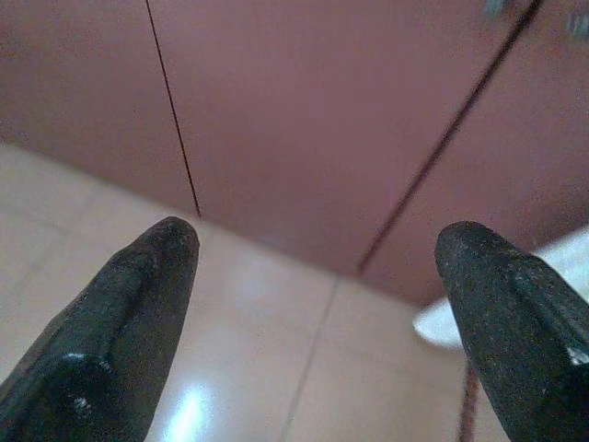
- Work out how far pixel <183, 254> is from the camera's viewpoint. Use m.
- About 0.089 metres from the camera.
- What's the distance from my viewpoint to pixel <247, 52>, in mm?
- The depth is 401 millimetres.
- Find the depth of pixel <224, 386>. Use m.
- That's 0.718 metres.
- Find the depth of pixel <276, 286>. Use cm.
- Somewhere near 82.9 centimetres.
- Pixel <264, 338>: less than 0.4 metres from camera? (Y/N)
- N.
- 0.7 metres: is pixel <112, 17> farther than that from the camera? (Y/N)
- N.
